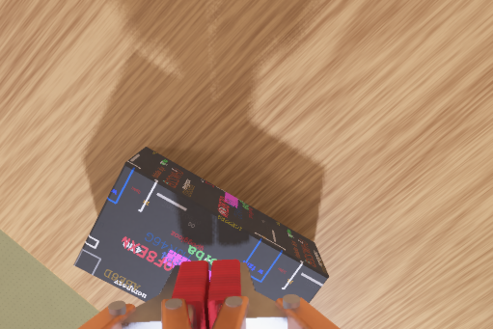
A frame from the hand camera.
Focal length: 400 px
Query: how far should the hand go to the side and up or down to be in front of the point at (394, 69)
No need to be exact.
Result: 72 mm right and 73 mm up in the gripper frame.
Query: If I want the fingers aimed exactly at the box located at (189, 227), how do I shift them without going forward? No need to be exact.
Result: Jog 9 mm left and 17 mm up.
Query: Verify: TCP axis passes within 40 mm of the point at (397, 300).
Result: no
